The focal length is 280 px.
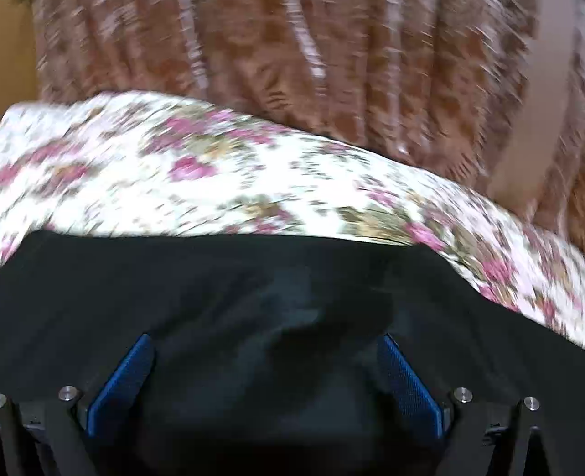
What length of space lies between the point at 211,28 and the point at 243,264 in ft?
1.494

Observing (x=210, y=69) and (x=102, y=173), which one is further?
(x=210, y=69)

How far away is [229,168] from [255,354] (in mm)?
232

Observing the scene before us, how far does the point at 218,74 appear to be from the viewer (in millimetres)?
445

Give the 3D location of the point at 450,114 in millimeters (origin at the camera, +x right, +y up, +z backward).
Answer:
(271, 209, -385)

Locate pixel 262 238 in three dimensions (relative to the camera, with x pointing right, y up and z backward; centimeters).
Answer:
(-1.9, 0.0, -17.5)

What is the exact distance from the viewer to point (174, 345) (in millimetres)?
115

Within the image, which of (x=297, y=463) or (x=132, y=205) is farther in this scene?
(x=132, y=205)

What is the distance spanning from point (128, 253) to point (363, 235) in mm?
185

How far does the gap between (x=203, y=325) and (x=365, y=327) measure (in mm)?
84

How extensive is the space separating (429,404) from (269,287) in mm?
102

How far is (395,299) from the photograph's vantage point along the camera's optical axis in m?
0.158

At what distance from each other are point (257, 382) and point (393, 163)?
1.301 feet

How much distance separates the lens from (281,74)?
1.347 ft

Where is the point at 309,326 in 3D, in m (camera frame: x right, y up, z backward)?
(0.009, -0.044, -0.134)

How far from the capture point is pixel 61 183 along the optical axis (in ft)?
0.768

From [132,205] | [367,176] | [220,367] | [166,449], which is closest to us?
[166,449]

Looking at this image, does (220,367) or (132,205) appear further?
(132,205)

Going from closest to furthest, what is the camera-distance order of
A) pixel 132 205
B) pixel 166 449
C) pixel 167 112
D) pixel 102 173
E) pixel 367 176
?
pixel 166 449 < pixel 132 205 < pixel 102 173 < pixel 367 176 < pixel 167 112

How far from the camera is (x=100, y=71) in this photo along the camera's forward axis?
1.330ft

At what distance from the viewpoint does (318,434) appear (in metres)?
0.092

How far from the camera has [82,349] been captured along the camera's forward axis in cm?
10.0

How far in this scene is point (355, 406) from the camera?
10.3 cm
